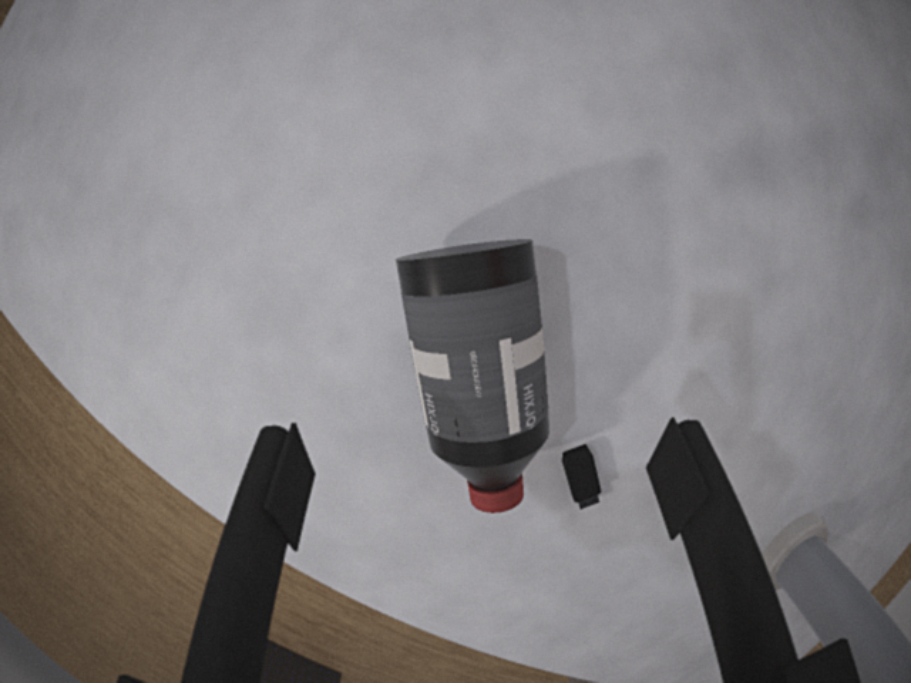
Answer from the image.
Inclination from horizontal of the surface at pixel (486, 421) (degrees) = 3 degrees
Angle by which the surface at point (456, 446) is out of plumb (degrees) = 58 degrees
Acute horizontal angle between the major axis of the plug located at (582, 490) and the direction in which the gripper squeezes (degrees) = 70 degrees
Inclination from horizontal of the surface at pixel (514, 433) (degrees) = 19 degrees
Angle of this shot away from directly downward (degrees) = 16 degrees
